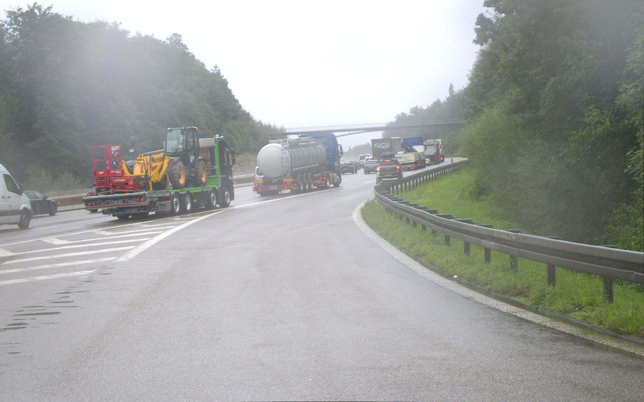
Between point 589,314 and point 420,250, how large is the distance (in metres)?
10.6

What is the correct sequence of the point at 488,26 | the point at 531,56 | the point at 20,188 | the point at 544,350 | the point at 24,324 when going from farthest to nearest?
1. the point at 20,188
2. the point at 488,26
3. the point at 531,56
4. the point at 24,324
5. the point at 544,350

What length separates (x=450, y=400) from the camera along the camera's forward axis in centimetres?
791

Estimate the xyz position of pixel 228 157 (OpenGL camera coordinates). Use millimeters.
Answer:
(-4051, 1728, -51202)

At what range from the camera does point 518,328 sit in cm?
1161

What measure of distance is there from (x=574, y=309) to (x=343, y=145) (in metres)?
65.1

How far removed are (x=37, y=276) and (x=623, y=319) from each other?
36.9 feet

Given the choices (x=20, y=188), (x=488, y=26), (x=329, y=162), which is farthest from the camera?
(x=329, y=162)

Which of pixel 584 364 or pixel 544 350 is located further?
pixel 544 350

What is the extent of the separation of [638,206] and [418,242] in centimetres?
482

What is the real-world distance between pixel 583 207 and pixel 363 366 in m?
18.8

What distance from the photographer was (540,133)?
1477 inches

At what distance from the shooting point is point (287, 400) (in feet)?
26.3

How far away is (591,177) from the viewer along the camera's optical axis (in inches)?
1143

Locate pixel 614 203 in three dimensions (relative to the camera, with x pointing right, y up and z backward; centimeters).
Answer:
(742, -17, -2889)

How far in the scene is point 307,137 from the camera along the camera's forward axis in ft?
231

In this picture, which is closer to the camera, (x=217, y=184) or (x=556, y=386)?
(x=556, y=386)

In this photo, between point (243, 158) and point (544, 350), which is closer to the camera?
point (544, 350)

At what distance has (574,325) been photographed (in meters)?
12.1

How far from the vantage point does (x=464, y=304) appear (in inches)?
542

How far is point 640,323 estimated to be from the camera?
35.0 feet

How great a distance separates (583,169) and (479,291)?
580 inches

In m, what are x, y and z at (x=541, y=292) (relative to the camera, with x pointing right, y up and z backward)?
(2.65, -1.14, -13.71)
